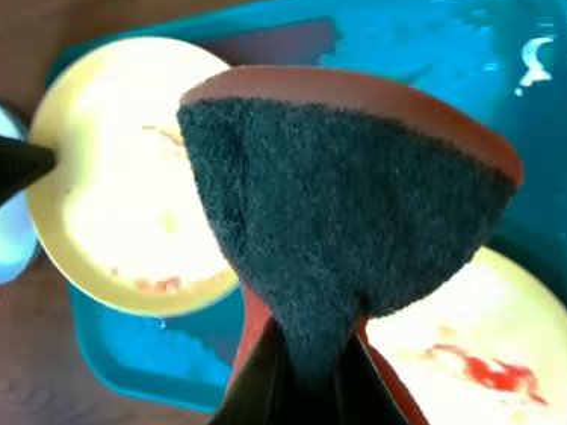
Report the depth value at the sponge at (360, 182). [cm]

7.5 centimeters.

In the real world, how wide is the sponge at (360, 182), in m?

0.046 meters.

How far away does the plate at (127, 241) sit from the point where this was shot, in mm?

359 millimeters.

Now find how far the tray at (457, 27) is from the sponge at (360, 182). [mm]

239 millimeters.

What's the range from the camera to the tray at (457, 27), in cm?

28.5 centimeters.

